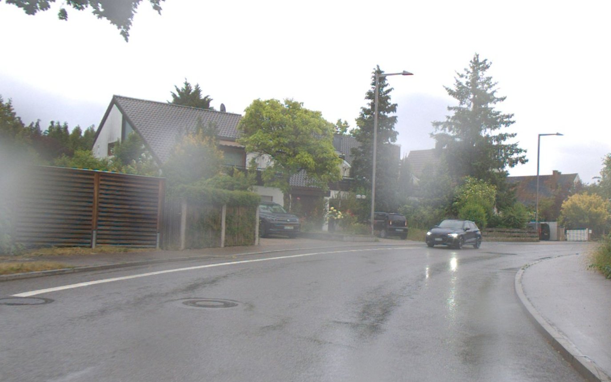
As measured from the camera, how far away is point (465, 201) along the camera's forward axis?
169 ft

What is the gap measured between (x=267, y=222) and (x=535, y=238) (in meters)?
29.2

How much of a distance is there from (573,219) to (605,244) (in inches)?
2083

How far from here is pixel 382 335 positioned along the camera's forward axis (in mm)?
8760

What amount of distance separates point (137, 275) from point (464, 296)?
21.5 ft

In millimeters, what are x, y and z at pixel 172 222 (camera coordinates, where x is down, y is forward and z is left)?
(924, 22723, 4136)

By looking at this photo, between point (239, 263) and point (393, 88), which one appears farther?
point (393, 88)

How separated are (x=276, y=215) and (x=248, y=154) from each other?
13100mm

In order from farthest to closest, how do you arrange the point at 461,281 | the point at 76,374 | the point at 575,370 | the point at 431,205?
the point at 431,205, the point at 461,281, the point at 575,370, the point at 76,374

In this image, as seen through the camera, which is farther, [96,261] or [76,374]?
[96,261]

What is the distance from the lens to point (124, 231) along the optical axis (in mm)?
21028

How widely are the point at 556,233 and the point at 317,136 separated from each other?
38.9 metres

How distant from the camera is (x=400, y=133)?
4945 centimetres

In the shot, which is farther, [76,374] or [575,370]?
[575,370]

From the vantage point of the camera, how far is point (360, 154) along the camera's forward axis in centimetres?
4995

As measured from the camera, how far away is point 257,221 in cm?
2764

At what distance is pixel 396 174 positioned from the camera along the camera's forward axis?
163ft

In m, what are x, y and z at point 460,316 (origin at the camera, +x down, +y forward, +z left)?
(1.81, 10.68, -2.34)

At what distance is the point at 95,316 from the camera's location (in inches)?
370

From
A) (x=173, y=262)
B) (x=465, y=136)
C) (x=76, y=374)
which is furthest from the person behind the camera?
(x=465, y=136)

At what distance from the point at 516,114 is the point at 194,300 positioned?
164ft

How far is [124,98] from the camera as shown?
149ft

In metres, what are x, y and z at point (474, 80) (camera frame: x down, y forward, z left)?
(-8.66, 58.15, -13.85)
